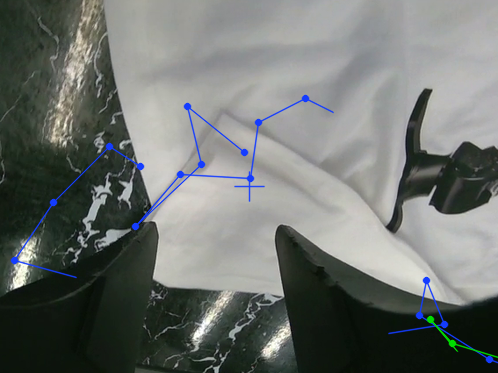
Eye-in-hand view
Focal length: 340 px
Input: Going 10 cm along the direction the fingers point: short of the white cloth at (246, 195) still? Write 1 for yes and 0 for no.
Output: 0
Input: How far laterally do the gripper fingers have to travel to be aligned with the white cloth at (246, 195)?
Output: Right 1.9 cm.
